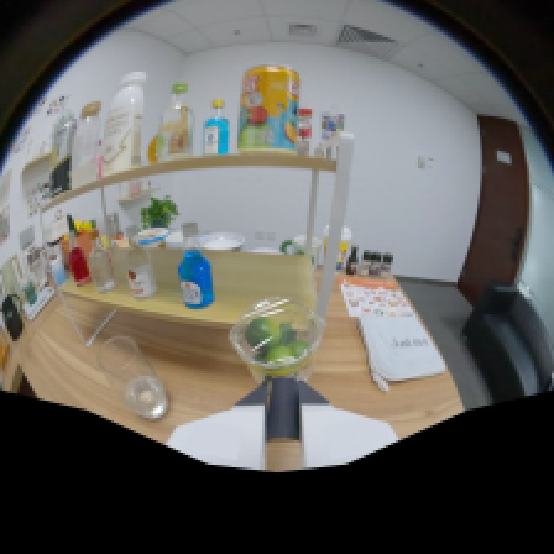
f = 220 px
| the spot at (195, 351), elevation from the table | 0mm |
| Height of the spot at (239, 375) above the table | 0mm |
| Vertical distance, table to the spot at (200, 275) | 204mm |
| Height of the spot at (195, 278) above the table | 203mm |
